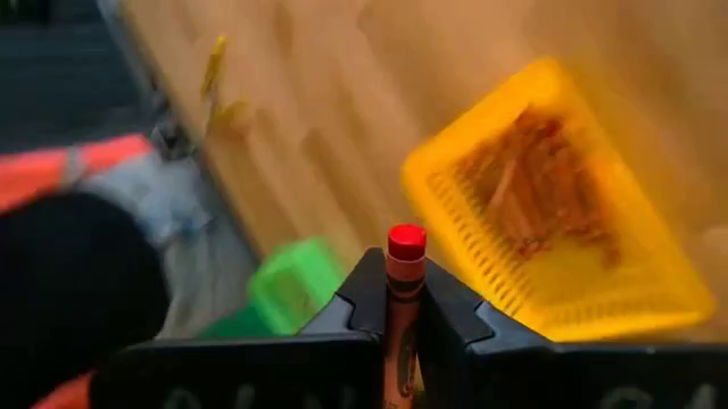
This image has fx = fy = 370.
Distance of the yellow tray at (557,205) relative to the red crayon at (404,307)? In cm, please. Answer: around 20.8 cm
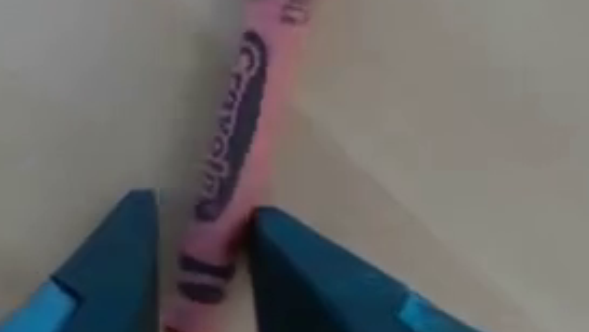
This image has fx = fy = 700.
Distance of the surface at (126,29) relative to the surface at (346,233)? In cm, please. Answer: around 4.6 cm
